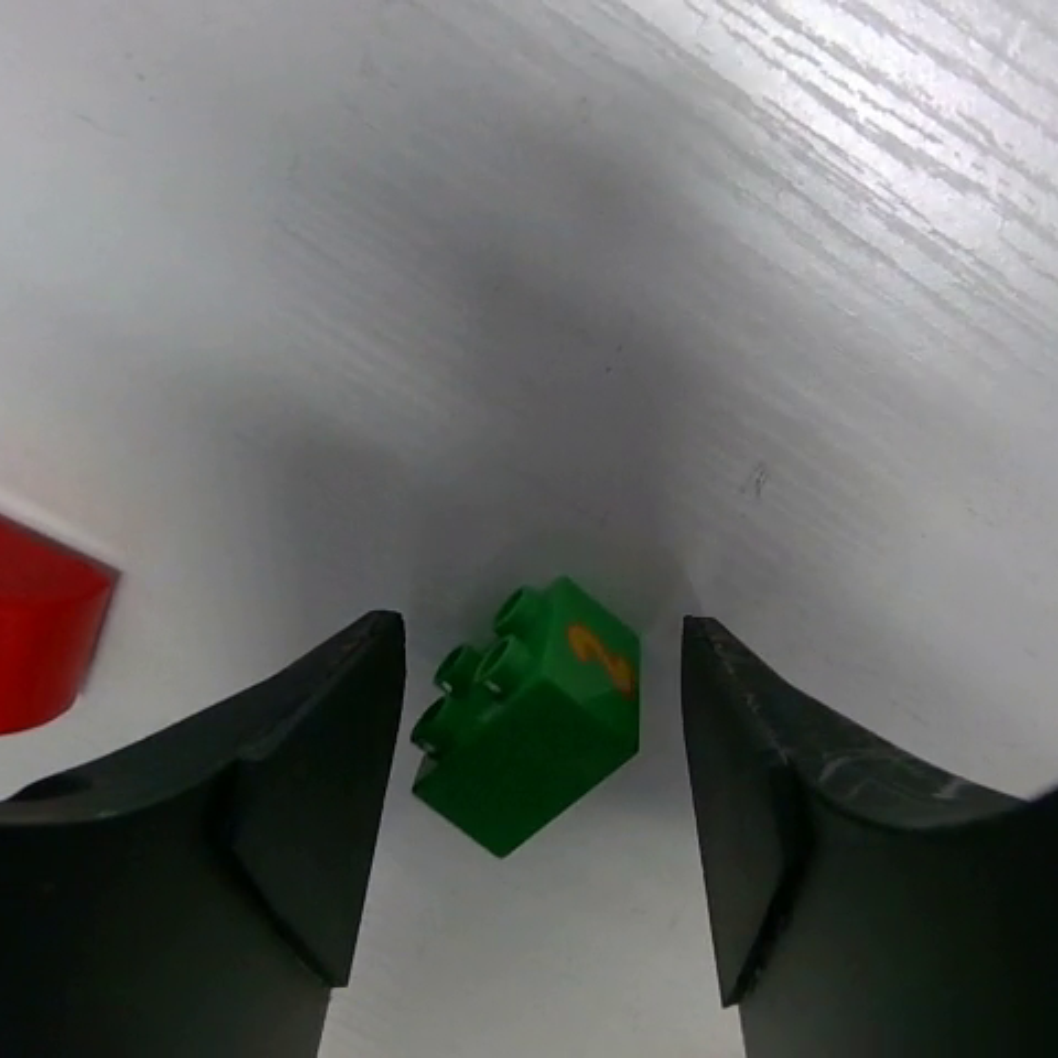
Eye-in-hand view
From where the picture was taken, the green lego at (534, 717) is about 0.126 m away.
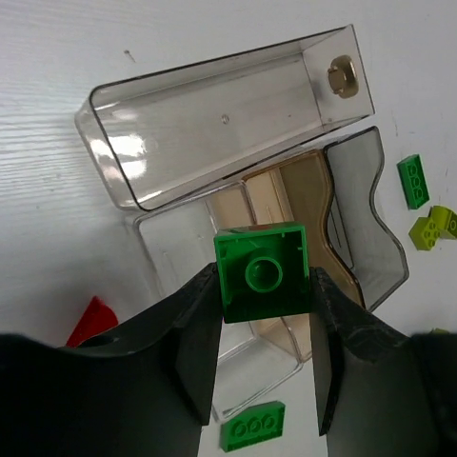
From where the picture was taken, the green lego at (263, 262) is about 0.138 m away.
